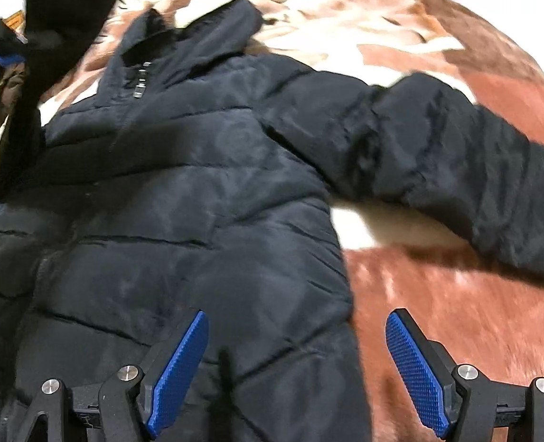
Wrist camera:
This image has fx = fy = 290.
Depth check: which is nearer the camera, the black puffer jacket seen at <183, 213> or the surface at <501, 70>?
A: the surface at <501, 70>
B: the black puffer jacket seen at <183, 213>
Answer: B: the black puffer jacket seen at <183, 213>
distance the black puffer jacket seen at <183, 213> and the surface at <362, 252>
A: 5 inches
B: 3 inches
Answer: A: 5 inches
From where this photo was taken, how far away is the surface at <314, 100>?
A: 6 inches
B: 17 inches
C: 10 inches
D: 29 inches
Answer: C: 10 inches
The surface at <530, 160> and the surface at <393, 394>: which one is nearer to the camera?
A: the surface at <393, 394>
B: the surface at <530, 160>
Answer: A: the surface at <393, 394>
If I'm looking through this camera, how far away is the surface at <362, 252>?
A: 19 inches
B: 2 inches
C: 9 inches
D: 4 inches
Answer: C: 9 inches
What is the direct line distance between the surface at <530, 160> and the surface at <509, 146>? In inches, please. A rough figure will do.
Answer: 1 inch.
does the surface at <430, 424> exceed 5 inches in distance from the camera
A: Yes
B: No
Answer: B: No
